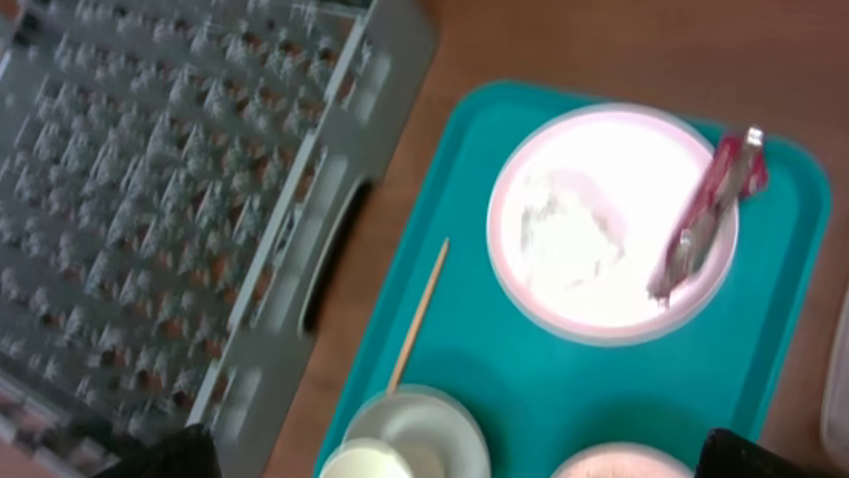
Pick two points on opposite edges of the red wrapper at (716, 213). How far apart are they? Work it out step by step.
Actual span ≈ 11.8 cm
Opposite edges: (682, 282), (759, 131)
Span in the image = sqrt((759 - 682)^2 + (282 - 131)^2) = 169 px
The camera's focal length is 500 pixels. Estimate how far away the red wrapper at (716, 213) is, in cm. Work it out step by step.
Distance = focal length * actual span / span in the image = 500 * 11.8 / 169 = 34.9 cm
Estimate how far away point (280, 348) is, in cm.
42.3
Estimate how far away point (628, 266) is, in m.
0.39
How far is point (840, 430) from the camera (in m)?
0.34
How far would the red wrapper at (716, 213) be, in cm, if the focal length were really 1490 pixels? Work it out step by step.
Distance = focal length * actual span / span in the image = 1490 * 11.8 / 169 = 104.0 cm
